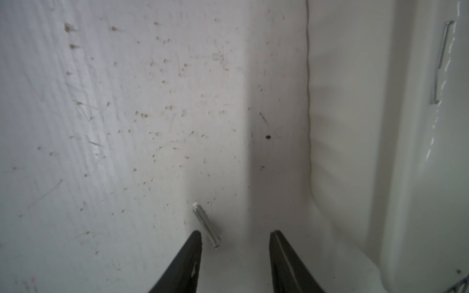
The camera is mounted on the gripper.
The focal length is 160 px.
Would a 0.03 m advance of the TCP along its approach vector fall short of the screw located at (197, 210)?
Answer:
nope
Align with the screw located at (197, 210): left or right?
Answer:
left
